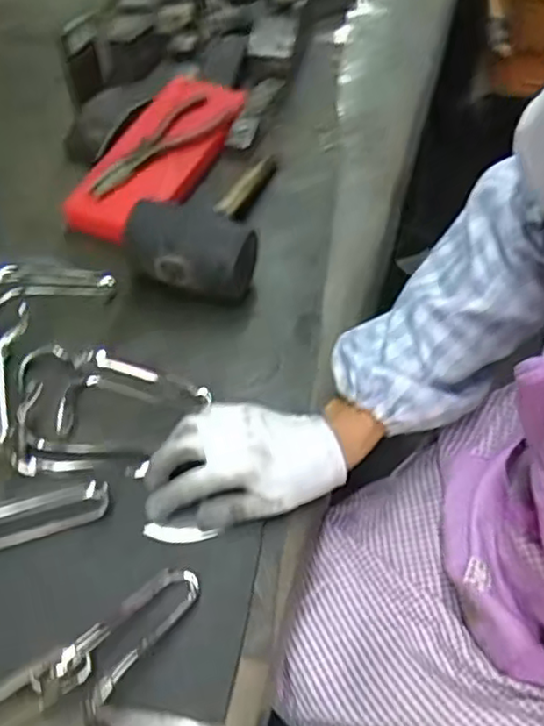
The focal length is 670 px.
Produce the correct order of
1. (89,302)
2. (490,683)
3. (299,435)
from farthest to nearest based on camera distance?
(89,302) > (299,435) > (490,683)

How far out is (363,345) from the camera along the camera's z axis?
57.1 cm

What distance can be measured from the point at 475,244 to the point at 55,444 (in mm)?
356

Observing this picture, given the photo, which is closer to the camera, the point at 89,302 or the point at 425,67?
the point at 89,302

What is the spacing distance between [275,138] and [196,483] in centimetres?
49.6

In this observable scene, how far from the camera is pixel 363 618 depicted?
48.9 cm

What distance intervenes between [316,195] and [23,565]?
0.497 metres

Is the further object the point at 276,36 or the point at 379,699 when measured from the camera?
the point at 276,36

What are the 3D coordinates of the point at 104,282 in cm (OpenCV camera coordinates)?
(-16.4, -7.0, 67.8)

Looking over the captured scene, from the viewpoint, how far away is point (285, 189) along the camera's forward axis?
2.555 feet

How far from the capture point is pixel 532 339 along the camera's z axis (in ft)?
1.702

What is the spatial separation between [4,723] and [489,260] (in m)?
0.450

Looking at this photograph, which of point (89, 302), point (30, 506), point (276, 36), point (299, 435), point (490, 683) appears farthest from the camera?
point (276, 36)

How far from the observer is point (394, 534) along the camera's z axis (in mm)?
535

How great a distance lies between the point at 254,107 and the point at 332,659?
0.646 meters

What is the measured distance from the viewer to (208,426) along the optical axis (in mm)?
512

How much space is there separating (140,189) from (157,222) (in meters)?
0.130

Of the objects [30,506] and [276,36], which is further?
[276,36]

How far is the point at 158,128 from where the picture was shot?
0.808m

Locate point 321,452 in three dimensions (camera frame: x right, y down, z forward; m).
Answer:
(0.038, 0.074, 0.515)

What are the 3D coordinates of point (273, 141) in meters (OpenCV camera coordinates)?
(0.000, -0.243, 0.840)

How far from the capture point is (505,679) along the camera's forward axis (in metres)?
0.420

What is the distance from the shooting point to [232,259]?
2.125 feet
